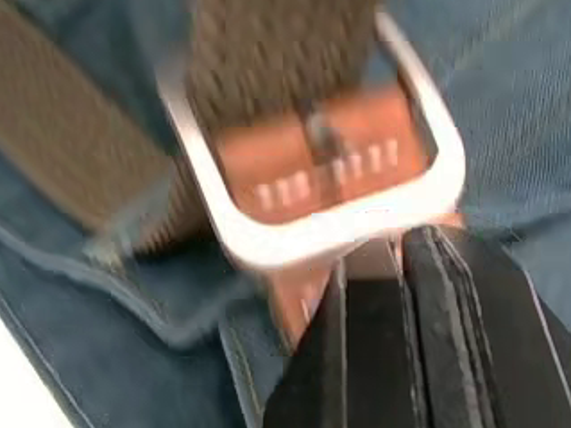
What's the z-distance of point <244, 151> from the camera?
approx. 11.2 centimeters

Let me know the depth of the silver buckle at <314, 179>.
approx. 11.0 centimeters

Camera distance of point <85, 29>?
approx. 21.9 centimeters

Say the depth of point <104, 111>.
approx. 18.7 centimeters

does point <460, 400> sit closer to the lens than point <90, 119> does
yes

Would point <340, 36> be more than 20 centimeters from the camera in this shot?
no

